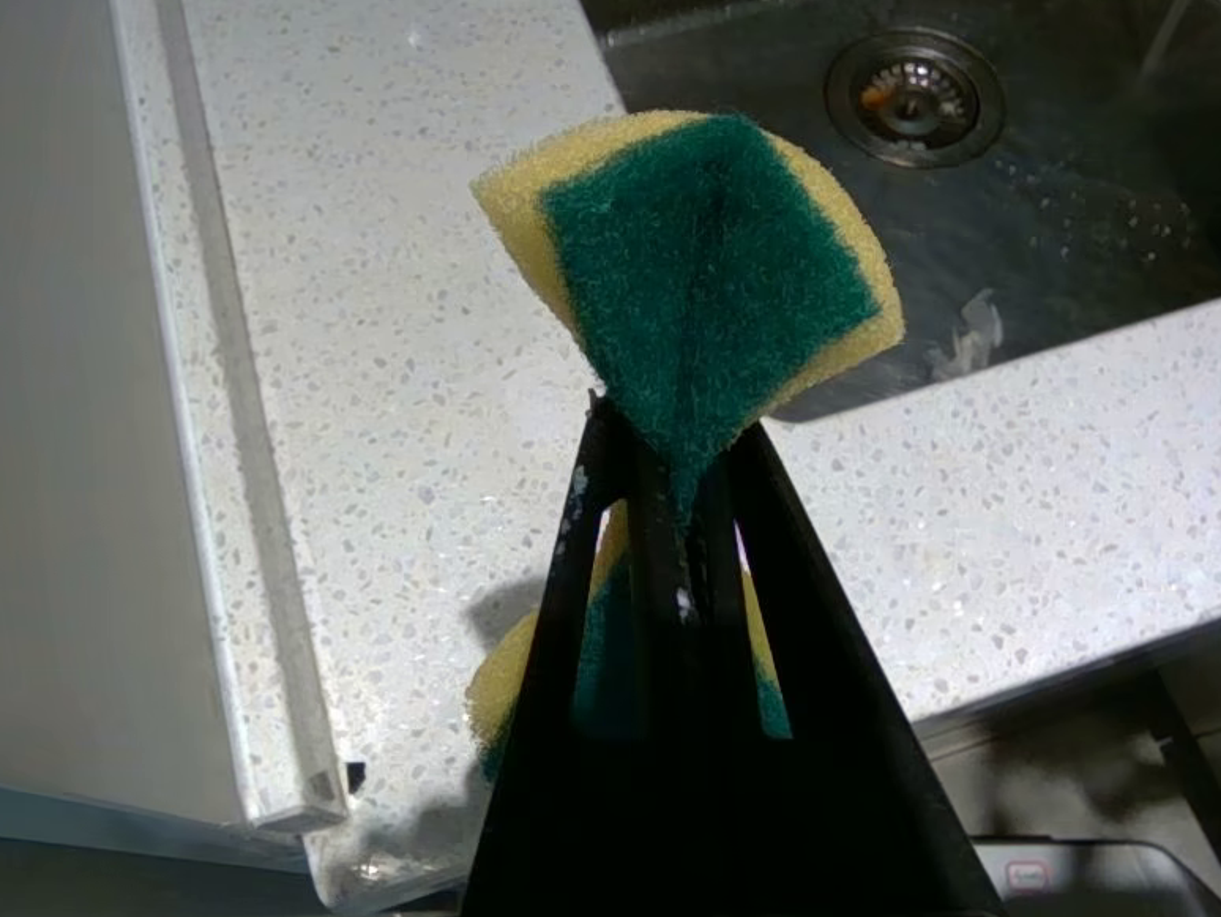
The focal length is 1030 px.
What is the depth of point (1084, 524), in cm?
28.5
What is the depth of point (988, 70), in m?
0.659
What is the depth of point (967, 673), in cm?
26.7
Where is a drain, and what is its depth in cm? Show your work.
Location: (914, 90)
Edges: (825, 97), (1002, 97)
Span in pixels = 1002 - 825 = 177 px
Real span: about 11.2 cm
Distance = focal length * real span / span in pixels = 1030 * 11.2 / 177 = 65.2 cm
